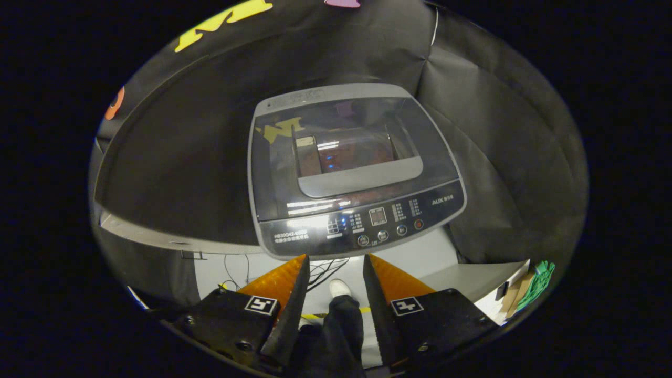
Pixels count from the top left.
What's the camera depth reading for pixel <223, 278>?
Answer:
71.8 cm
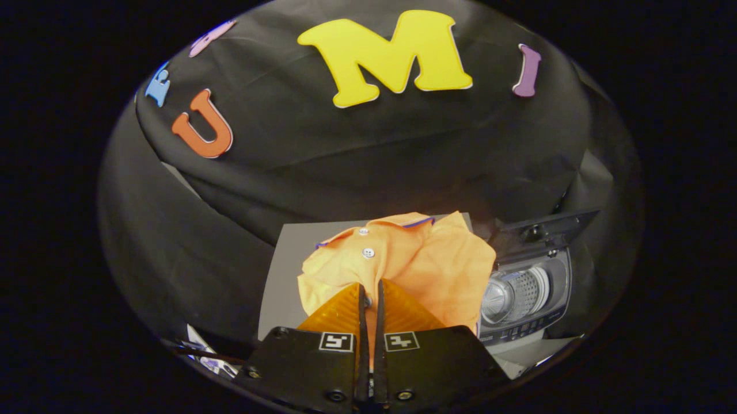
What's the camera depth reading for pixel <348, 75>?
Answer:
32.4 cm
